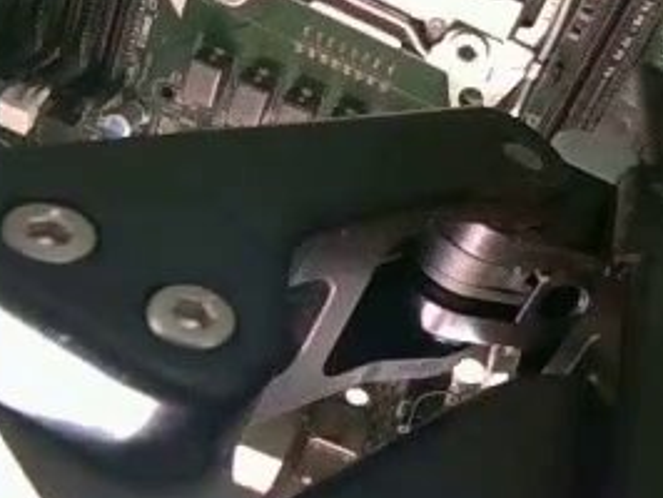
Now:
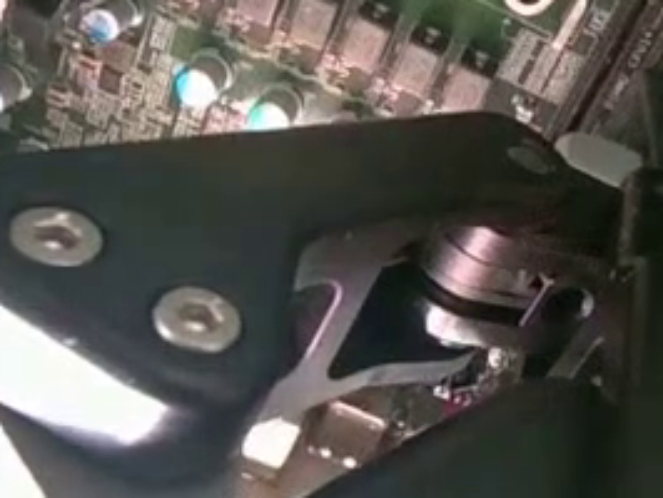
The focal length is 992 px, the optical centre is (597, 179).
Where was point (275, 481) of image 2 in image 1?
out of view
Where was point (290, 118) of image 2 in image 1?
hidden
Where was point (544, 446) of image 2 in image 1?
on the gripper
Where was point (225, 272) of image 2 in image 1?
on the gripper
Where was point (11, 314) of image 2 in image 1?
on the gripper
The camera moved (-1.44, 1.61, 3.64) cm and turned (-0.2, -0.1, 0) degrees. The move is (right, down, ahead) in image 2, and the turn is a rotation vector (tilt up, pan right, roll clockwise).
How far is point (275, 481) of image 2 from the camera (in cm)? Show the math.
In image 1: out of view, so can't triangulate
Estimated depth ≈ 21.0 cm
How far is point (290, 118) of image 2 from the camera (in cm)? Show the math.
In image 1: hidden, so can't triangulate
Estimated depth ≈ 18.9 cm
